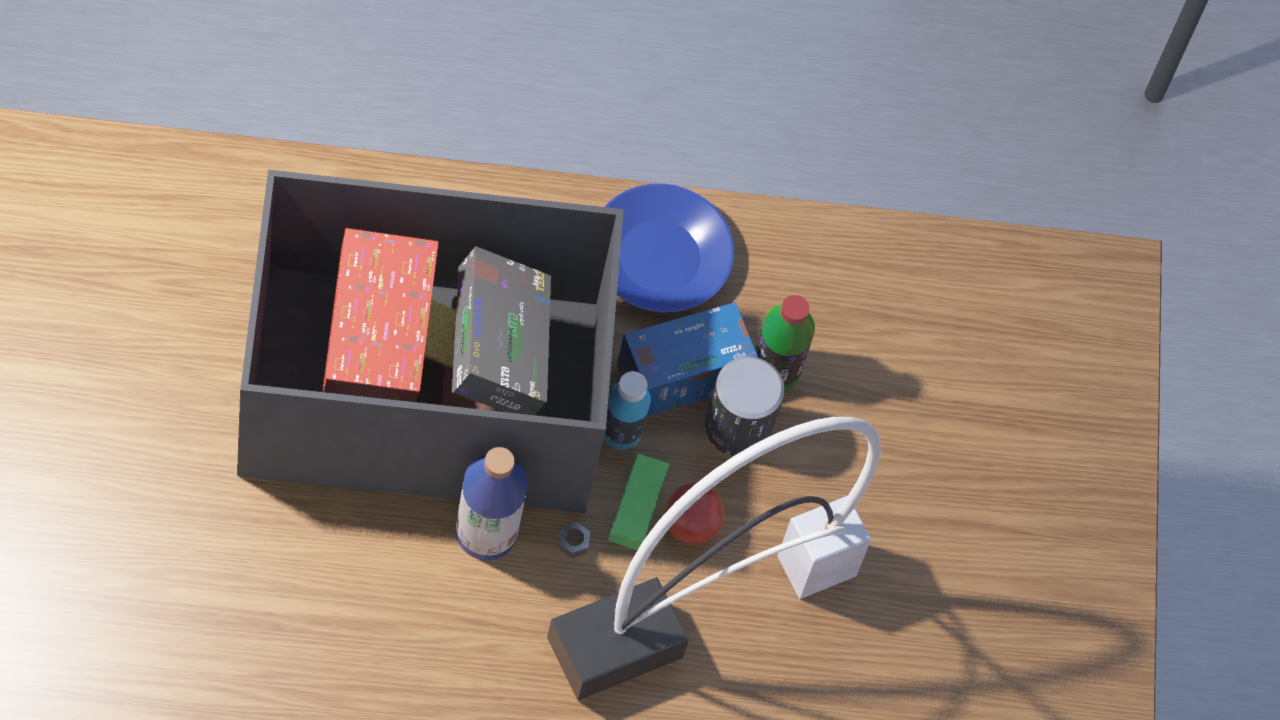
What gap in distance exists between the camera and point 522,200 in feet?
13.815

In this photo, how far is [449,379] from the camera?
4292 mm

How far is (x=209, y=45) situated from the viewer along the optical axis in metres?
5.508

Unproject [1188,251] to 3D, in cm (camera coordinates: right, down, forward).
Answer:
(76.8, -15.2, 553.4)

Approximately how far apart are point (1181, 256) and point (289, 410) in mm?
1814

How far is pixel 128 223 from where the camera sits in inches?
173.01

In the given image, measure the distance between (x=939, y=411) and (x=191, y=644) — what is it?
87.1 cm

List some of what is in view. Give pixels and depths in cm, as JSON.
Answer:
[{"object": "box", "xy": [685, 355], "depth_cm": 431.1}, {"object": "block", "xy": [638, 501], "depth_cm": 428.8}]

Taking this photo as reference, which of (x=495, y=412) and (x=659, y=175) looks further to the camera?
(x=659, y=175)

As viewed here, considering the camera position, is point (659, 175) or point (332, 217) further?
point (659, 175)

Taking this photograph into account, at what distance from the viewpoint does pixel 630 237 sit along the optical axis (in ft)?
14.599

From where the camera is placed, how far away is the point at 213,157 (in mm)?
4441

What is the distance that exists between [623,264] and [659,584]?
1.352ft

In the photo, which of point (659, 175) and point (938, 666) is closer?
point (938, 666)

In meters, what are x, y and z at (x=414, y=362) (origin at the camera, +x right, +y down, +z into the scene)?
(-0.238, 0.003, 4.170)

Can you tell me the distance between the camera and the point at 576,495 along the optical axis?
167.77 inches

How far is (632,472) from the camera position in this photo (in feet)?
14.115

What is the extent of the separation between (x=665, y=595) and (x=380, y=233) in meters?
0.490
